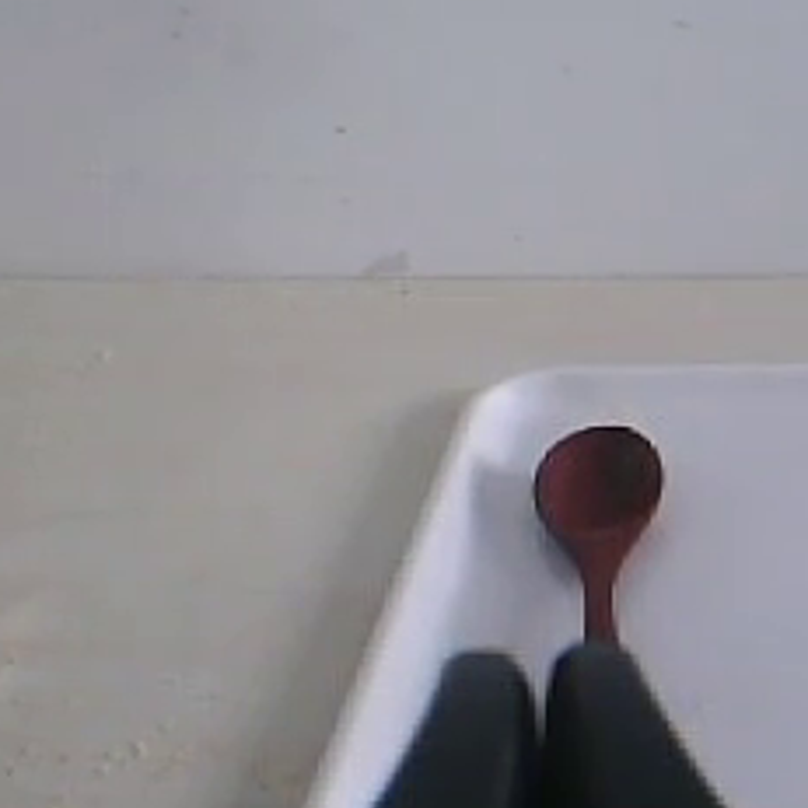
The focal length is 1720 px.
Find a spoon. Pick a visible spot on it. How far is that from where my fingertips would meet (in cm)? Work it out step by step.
Where the fingertips would meet: pixel (540, 769), depth ≈ 12.0 cm
Spoon: pixel (599, 487), depth ≈ 53.7 cm
Forward = object depth - fingertip depth = 53.7 - 12.0 = 41.7 cm
Right of the fingertips ≈ 1.7 cm
Down from the fingertips ≈ 2.3 cm
Total distance = sqrt(forward^2 + right^2 + down^2) = sqrt(41.7^2 + 1.7^2 + 2.3^2) = 41.8 cm
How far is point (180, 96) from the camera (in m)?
0.70
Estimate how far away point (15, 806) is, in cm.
44.7
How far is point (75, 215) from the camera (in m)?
0.74
